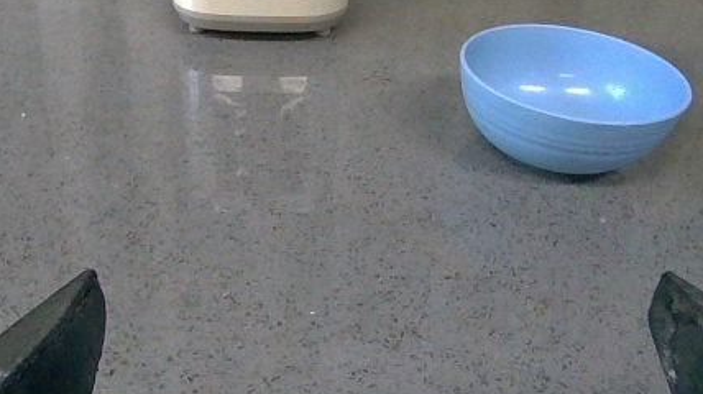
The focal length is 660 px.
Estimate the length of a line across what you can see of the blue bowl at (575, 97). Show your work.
True size ≈ 12.1 cm
Opposite edges: (461, 81), (678, 121)
Size in the image = √((678 - 461)² + (121 - 81)²) = 221 px
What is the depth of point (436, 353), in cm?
28.3
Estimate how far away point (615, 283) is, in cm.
32.7
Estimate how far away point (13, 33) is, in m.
0.554
